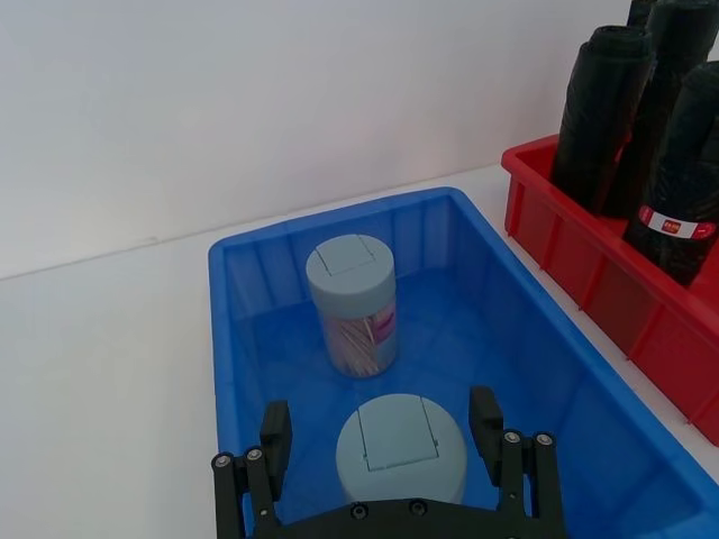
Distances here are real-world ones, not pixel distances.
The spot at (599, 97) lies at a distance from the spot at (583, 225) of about 7.7 centimeters.
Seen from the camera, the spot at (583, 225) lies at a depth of 27.3 centimeters.
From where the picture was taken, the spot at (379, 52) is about 36.2 centimeters away.
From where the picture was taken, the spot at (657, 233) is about 23.4 centimeters away.
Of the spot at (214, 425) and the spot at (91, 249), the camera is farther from the spot at (91, 249).
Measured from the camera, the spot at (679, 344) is 23.4 centimeters away.
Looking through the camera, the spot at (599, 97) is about 26.4 centimeters away.
